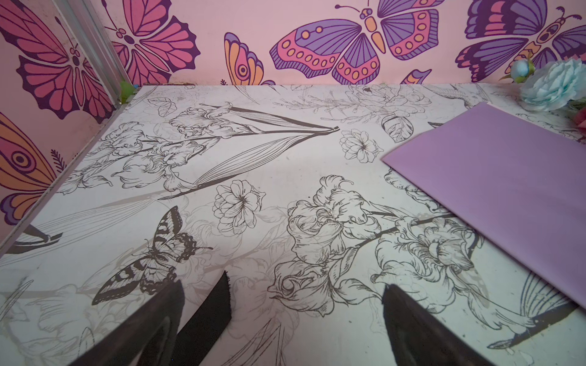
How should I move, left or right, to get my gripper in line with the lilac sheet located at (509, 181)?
right

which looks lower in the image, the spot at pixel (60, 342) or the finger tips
the spot at pixel (60, 342)

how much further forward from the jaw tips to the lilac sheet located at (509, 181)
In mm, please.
149

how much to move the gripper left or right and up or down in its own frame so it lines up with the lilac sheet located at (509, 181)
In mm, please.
269 right / 22 down

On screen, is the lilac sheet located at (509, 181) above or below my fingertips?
above

